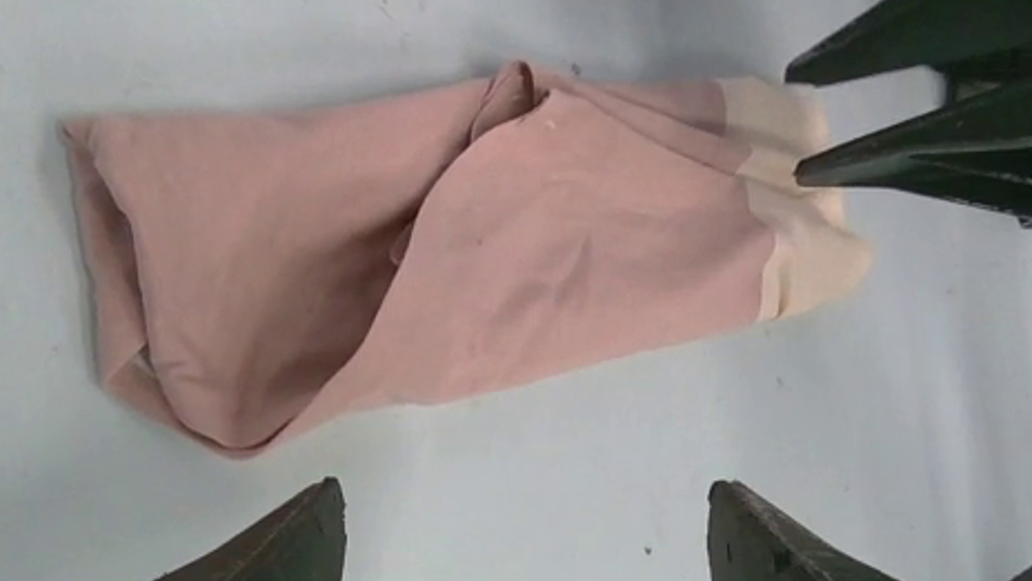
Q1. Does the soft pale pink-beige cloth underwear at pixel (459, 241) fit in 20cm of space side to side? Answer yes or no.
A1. Yes.

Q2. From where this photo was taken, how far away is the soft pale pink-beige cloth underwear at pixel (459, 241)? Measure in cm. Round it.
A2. Roughly 22cm.

